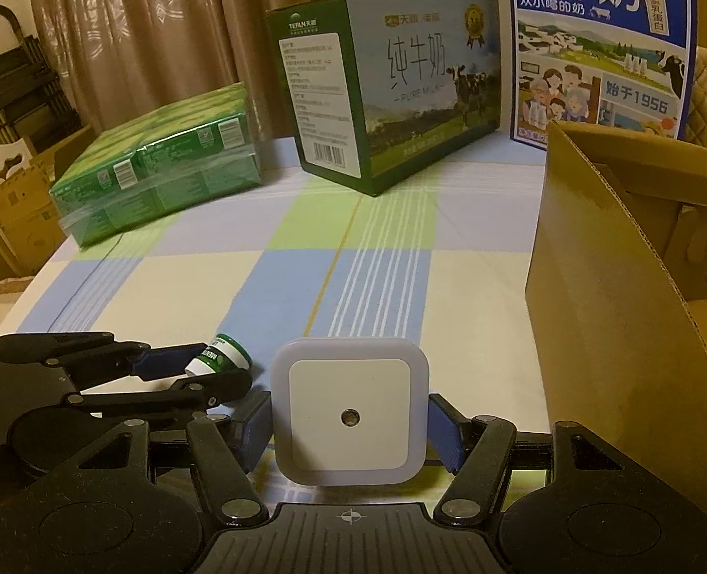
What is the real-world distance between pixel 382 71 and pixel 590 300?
0.27 meters

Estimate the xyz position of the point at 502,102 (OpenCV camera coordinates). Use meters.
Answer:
(0.209, -0.265, 0.455)

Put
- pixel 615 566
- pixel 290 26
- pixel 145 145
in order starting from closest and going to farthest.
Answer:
pixel 615 566
pixel 290 26
pixel 145 145

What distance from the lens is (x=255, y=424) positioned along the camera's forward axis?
0.349 ft

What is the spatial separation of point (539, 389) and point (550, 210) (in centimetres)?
10.2

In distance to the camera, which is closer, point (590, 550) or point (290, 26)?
point (590, 550)

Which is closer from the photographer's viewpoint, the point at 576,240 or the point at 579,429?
the point at 579,429

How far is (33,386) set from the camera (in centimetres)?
11.9

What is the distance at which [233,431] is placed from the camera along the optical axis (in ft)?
0.31

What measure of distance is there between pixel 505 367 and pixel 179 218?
37.2 cm

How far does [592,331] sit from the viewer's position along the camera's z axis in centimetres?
12.5

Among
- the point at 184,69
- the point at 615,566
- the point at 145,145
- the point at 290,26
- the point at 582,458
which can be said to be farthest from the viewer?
the point at 184,69

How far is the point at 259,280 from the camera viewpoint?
0.976 feet

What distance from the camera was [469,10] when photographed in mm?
330

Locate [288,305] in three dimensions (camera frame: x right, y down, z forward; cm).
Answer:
(-4.8, 1.3, 27.2)

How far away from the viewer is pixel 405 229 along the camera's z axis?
322mm

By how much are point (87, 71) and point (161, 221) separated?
1.53 m

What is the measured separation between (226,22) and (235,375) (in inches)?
53.63

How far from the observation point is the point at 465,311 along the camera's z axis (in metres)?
0.24

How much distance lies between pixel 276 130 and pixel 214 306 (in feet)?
3.85

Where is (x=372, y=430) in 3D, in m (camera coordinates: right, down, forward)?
(0.007, 0.051, 0.126)

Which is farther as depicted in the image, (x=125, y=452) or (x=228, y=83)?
(x=228, y=83)

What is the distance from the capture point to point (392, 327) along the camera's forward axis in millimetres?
244
